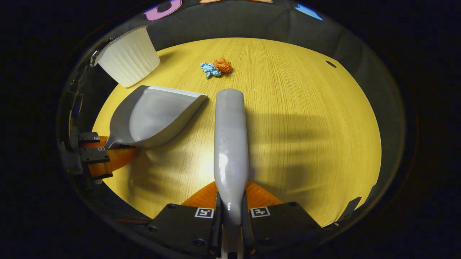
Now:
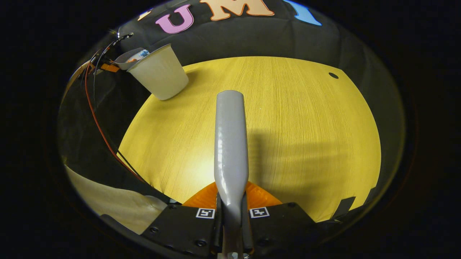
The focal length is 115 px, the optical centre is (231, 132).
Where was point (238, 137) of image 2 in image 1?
moved
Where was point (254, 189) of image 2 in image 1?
on the gripper
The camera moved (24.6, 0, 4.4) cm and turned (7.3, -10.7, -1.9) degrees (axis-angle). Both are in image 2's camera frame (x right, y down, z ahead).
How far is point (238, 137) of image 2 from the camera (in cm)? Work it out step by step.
Same point in image 1: it moved, so can't triangulate
Depth by eye ≈ 11.4 cm
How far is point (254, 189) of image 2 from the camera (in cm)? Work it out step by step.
Same point in image 1: it moves with the camera, so can't triangulate
Depth by eye ≈ 10.5 cm
